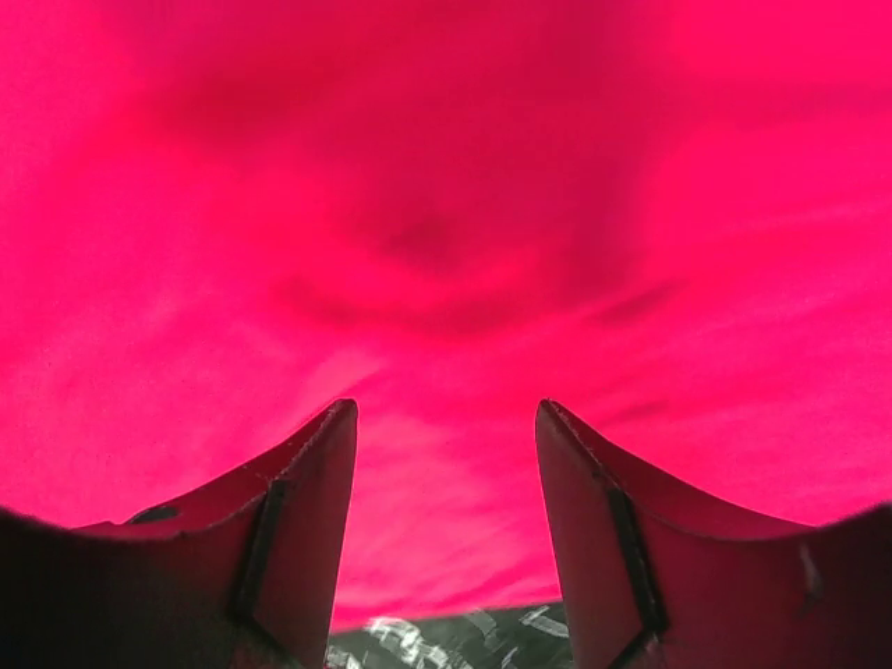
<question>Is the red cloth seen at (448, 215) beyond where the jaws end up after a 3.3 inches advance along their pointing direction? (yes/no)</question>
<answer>No</answer>
